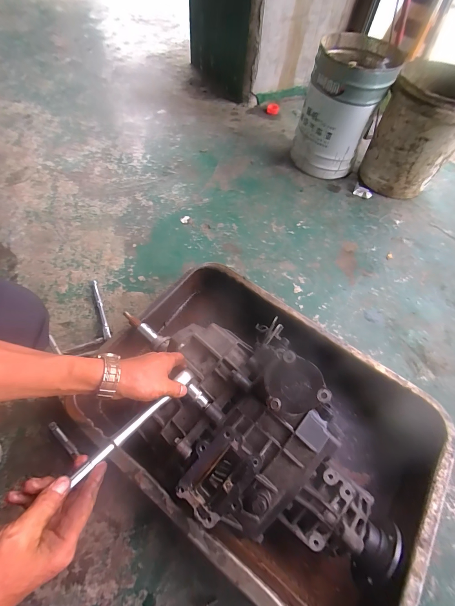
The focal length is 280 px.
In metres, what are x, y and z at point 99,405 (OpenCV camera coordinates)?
(-0.267, 0.214, 0.578)

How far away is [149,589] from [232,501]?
0.773ft

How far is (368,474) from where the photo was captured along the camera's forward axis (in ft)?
1.793

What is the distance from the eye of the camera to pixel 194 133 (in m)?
1.106

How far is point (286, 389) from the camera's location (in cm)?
38.1

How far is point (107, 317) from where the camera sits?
0.704 meters

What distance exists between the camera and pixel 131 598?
448 mm

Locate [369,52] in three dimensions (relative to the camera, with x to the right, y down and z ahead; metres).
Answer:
(0.448, -0.792, 0.881)

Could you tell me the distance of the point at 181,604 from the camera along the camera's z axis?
1.464ft

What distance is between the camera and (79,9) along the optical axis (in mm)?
1728

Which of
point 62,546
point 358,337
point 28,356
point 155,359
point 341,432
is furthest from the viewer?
point 358,337

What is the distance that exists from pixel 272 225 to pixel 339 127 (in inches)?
14.60

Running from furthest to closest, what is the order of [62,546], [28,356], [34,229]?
[34,229] > [28,356] > [62,546]

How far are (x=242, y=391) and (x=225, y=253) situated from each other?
1.614 feet

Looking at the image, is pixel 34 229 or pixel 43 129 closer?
pixel 34 229

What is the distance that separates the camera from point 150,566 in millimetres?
468

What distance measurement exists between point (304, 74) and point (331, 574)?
1.662 meters

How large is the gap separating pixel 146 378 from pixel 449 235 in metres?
1.059

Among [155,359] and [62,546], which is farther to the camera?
[155,359]

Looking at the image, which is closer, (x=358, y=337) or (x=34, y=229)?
(x=358, y=337)

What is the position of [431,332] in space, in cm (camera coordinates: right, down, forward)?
(53.7, 7.8, 73.3)

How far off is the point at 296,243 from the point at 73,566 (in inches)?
34.50

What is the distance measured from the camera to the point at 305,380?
379mm
